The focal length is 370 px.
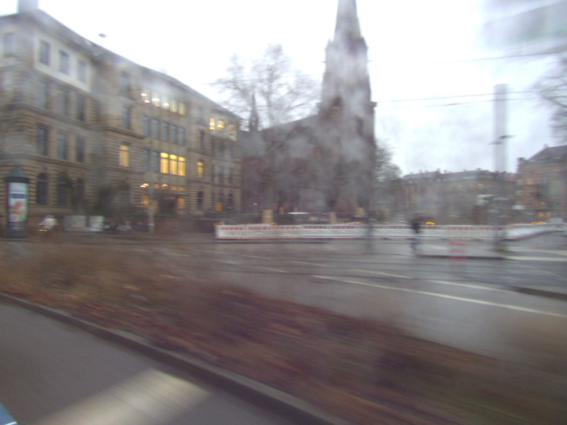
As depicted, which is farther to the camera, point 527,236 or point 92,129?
point 92,129

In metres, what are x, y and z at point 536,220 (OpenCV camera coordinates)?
(26.84, 0.83, 40.23)

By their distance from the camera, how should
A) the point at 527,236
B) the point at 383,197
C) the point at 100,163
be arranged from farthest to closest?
the point at 383,197 → the point at 100,163 → the point at 527,236

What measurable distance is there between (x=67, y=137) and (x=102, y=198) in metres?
8.47

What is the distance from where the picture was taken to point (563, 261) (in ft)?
45.2

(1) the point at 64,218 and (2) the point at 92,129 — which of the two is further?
(2) the point at 92,129

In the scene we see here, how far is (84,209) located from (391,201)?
5863cm

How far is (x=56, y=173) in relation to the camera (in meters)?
36.4

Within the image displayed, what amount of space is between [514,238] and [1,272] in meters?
29.4

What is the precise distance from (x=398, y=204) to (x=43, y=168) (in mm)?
62697

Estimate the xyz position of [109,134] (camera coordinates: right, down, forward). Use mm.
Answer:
(-19917, -8683, 41519)

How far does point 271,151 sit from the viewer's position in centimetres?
4197

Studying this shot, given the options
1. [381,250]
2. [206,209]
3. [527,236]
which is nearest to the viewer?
[381,250]

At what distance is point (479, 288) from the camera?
89.1ft

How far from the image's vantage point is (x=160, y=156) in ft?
163

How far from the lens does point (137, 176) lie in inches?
1787

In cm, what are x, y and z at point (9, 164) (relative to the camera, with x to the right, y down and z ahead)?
(-2201, -377, 2893)

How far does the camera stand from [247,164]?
37196 millimetres

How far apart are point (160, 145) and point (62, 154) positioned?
1390 centimetres

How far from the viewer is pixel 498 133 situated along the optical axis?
655 inches

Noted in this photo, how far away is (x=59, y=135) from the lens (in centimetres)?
3728

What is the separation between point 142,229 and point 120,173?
12.9 m

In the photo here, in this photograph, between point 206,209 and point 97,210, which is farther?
point 206,209
